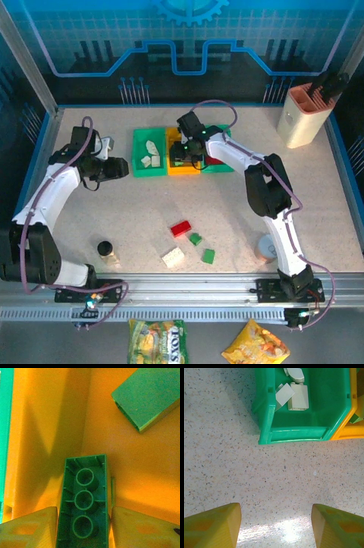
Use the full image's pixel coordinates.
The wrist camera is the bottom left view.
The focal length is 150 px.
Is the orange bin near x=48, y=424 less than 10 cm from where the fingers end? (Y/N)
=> Y.
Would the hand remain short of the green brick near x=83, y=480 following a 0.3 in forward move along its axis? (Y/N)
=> Y.
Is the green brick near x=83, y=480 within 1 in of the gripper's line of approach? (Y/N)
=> Y.
